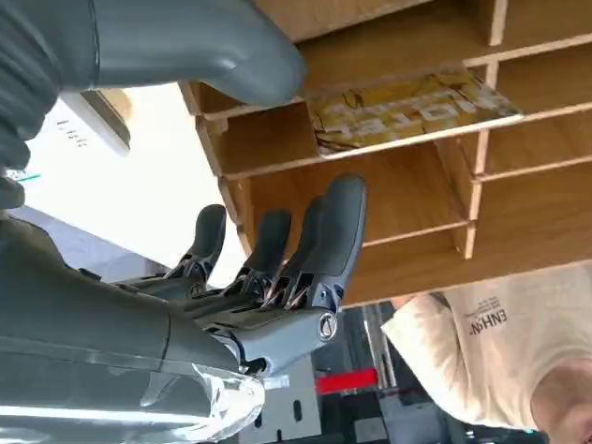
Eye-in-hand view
**Question:** Estimate how far from the lens the card at column 410, row 112 is. Answer in cm.
**Answer:** Around 12.1 centimetres

**Question:** For this image, determine the depth of the surface at column 566, row 125. Answer in cm.
**Answer:** Around 17.5 centimetres

**Question:** How much further from the lens than the surface at column 475, row 184 is the surface at column 403, row 153? Answer in cm.
**Answer:** Around 3.9 centimetres

**Question:** Hey, which is nearer the camera, the surface at column 414, row 281 or the surface at column 517, row 167?
**Answer:** The surface at column 517, row 167

